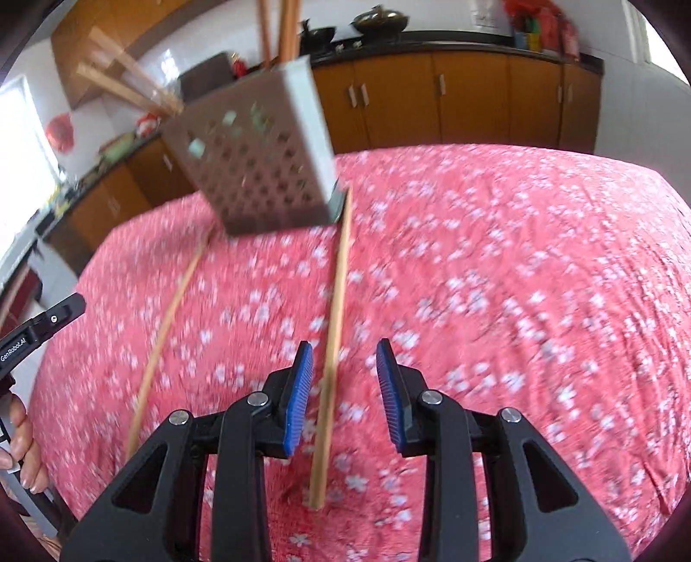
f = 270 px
What's farther from the viewpoint: the spot at pixel (386, 292) or the spot at pixel (139, 231)?

spot at pixel (139, 231)

What's farther from the viewpoint: the spot at pixel (375, 90) or the spot at pixel (469, 166)?

spot at pixel (375, 90)

What's farther from the viewpoint: the spot at pixel (488, 209) or the spot at pixel (378, 163)?

spot at pixel (378, 163)

Report the depth value at the spot at pixel (364, 407). Answer in centimeters. Round it. Just the number.

13

